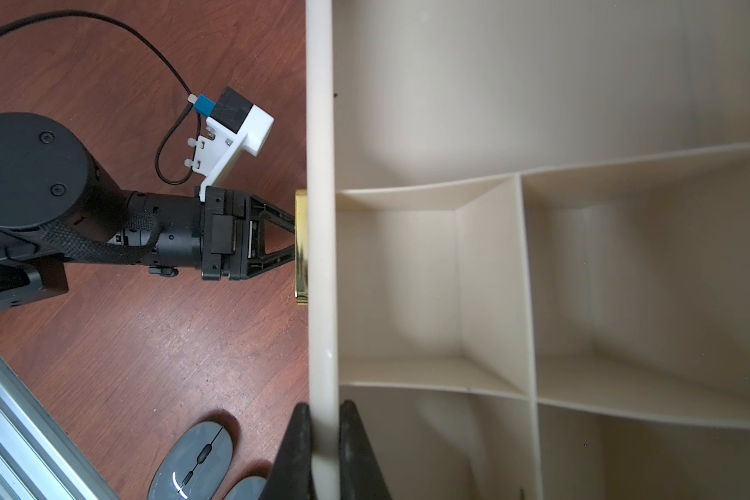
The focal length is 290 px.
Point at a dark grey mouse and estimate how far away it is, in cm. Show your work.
Location: (195, 464)
Edge pixels: (165, 458), (215, 491)
Size in pixels = √((215 − 165)² + (491 − 458)²) = 60 px
Real size ≈ 6.1 cm
Distance from the camera = focal length × real size / size in pixels = 290 × 6.1 / 60 = 29.5 cm
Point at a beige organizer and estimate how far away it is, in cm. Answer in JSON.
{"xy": [457, 242], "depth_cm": 13.2}
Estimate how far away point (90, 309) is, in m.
0.335
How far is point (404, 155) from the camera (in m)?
0.127
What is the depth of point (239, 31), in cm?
35.7
